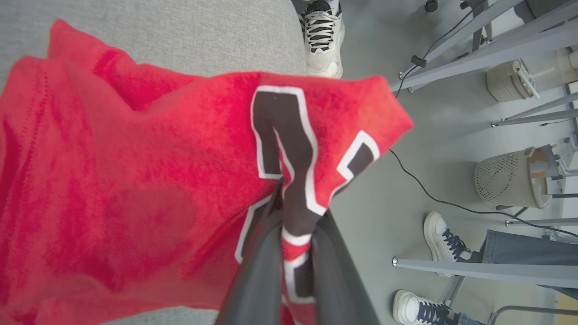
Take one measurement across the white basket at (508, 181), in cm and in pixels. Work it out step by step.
Actual size ~ 24.5 cm
Edges: (502, 155), (515, 206)
Apparent size = sqrt((515 - 502)**2 + (206 - 155)**2) = 53 px
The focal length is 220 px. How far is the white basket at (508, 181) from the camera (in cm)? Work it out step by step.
Distance = focal length * actual size / apparent size = 220 * 24.5 / 53 = 101.7 cm
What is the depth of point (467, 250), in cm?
93.1
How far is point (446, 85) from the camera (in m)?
1.185
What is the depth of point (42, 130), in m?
0.119
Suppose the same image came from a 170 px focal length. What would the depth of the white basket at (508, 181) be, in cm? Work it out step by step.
Distance = focal length * actual size / apparent size = 170 * 24.5 / 53 = 78.6 cm
